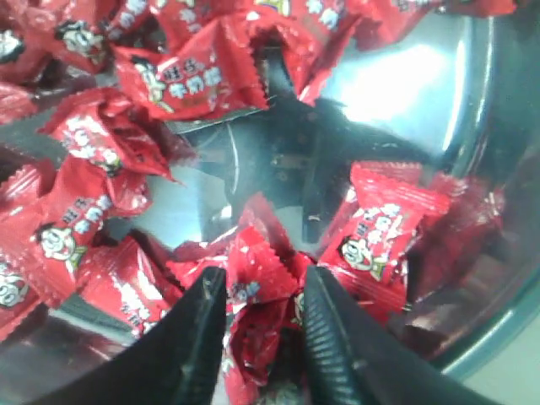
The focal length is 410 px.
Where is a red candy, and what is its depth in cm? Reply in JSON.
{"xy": [208, 79], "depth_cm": 10.9}
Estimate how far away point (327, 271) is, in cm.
11.2
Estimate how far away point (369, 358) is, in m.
0.07
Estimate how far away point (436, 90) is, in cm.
12.3
